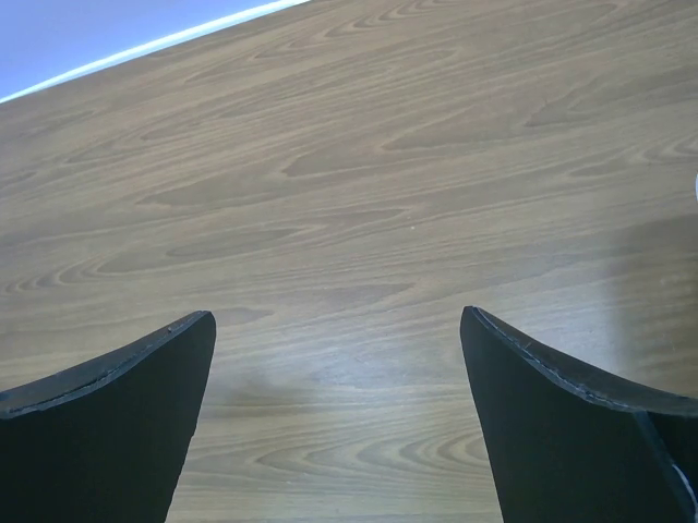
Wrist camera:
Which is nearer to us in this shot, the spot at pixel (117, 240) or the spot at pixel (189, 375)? The spot at pixel (189, 375)
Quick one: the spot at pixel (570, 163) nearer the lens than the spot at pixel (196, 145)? Yes
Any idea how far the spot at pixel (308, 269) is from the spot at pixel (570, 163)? 0.250 meters
